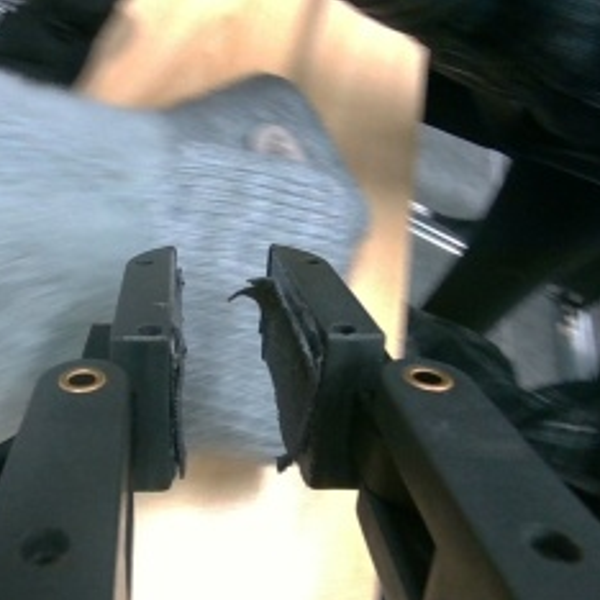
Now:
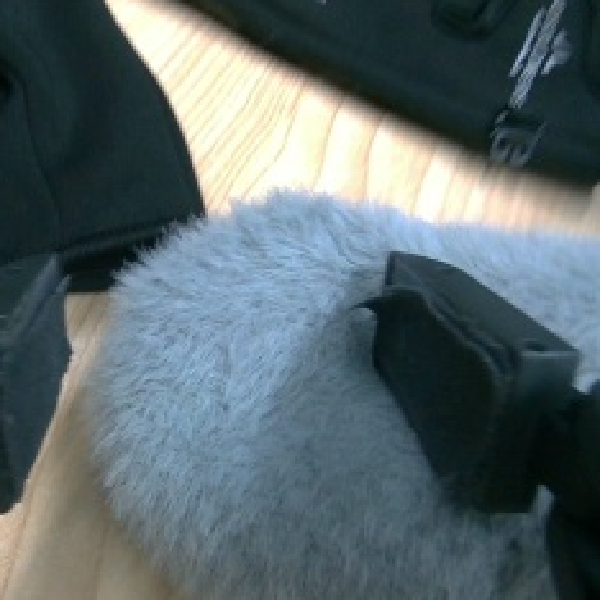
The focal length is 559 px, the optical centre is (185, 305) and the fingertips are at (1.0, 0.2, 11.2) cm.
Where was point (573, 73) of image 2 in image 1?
[37, 9]
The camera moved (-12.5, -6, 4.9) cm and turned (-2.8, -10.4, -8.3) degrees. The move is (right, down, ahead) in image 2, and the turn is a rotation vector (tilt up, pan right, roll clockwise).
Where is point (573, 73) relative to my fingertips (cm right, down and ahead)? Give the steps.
In image 1: (37, 9)
Lens distortion: small
With the camera's turn undone = (37, 9) rotated by (2.8, 10.4, 8.3) degrees = (185, -30)
Disparity in x = 185 - 573 = -388 px
Pixels from centre = 185 - 185 = 0 px
Depth = (focal length * move right - pixels from centre * move ahead) / disparity = (559 * (-12.5) - 0 * 4.9) / (-388) = (-6987.5 - 0) / (-388) = -6987.5 / (-388) = 18.0 cm
Right of the camera ~ 12.7 cm
Down from the camera ~ -7.6 cm
Offset = (right, down, depth) - fingertips = (12.7, -7.6, 18.0) - (1.0, 0.2, 11.2) = (11.7, -7.8, 6.8) cm
Between the fingers? no
